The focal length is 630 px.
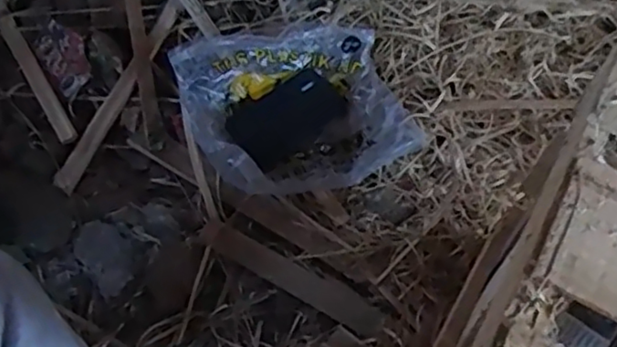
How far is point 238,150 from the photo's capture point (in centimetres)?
69.7

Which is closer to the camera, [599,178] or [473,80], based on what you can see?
[599,178]

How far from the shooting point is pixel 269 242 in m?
0.74

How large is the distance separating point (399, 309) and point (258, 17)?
0.47 meters

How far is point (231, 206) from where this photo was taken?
772 millimetres

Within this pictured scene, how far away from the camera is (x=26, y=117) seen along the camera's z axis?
823 millimetres

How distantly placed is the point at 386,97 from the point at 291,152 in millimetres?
156

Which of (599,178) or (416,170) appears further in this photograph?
(416,170)

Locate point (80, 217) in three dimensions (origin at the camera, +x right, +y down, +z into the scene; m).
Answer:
(-0.270, 0.053, 0.750)

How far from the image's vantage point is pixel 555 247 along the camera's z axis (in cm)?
33.5

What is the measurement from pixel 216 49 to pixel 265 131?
4.57 inches

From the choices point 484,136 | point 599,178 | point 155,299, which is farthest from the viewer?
point 484,136

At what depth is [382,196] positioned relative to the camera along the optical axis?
76.3cm

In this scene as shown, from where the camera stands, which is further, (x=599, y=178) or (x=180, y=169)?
(x=180, y=169)

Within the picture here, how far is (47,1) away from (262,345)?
0.57 meters

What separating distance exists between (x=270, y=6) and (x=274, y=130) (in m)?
0.22

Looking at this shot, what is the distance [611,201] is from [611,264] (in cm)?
4.0

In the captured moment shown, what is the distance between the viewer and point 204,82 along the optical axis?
79.5 centimetres

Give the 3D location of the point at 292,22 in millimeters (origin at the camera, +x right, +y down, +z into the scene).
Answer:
(-23, -217, 907)

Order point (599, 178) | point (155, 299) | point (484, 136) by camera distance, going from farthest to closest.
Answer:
point (484, 136), point (155, 299), point (599, 178)

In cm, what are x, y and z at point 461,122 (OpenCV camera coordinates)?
(19.4, -6.4, 80.2)

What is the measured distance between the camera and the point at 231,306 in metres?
0.70

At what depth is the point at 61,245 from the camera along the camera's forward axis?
720 mm
